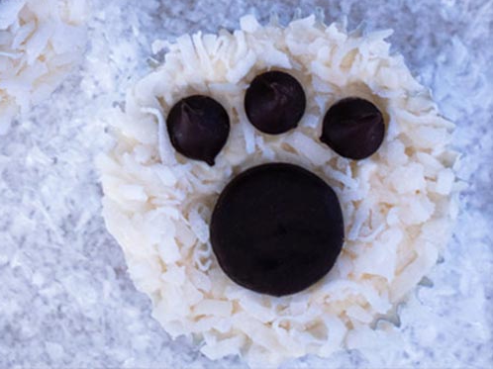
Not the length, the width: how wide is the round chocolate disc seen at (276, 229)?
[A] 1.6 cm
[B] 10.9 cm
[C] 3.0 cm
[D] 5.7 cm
[C]
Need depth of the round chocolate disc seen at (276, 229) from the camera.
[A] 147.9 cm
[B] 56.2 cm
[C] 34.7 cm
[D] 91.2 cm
[C]
